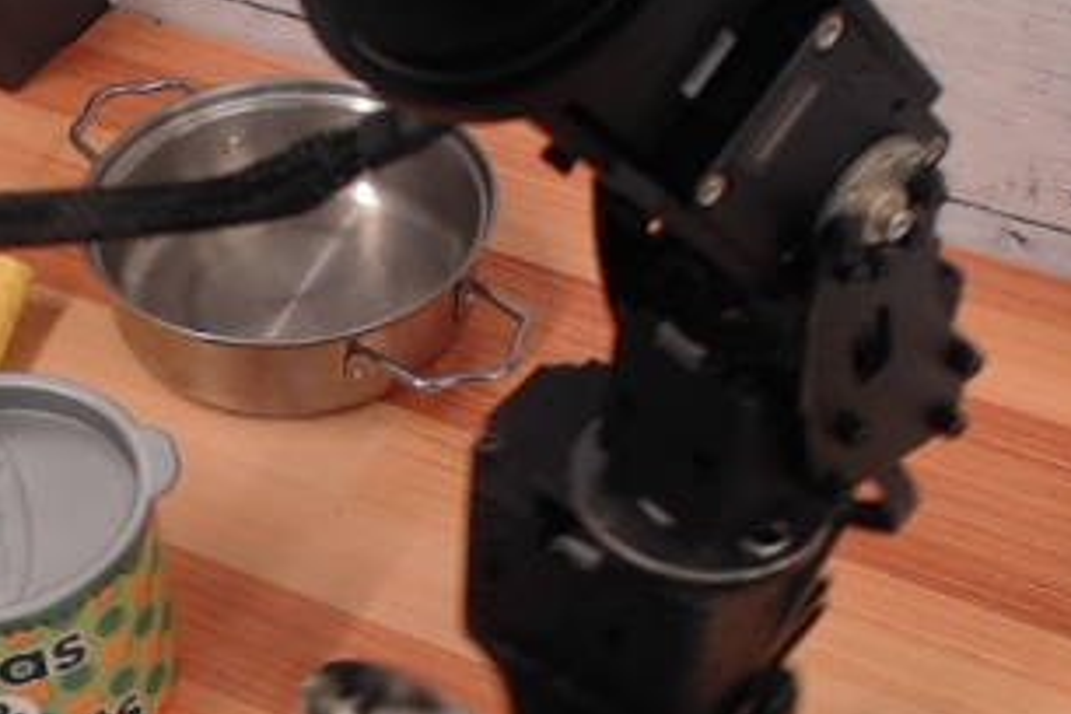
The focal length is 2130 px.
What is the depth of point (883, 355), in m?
0.299
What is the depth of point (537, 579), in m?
0.346
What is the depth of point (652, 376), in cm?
31.0
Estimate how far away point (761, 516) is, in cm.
31.6
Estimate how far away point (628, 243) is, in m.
0.312
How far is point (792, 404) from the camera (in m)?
0.302
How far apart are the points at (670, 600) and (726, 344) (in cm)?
4.8
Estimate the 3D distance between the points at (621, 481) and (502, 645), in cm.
4.8
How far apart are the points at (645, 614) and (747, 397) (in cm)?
5.2
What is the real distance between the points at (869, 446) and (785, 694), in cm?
8.1
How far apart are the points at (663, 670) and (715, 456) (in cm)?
4.7
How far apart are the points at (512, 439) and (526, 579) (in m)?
0.026
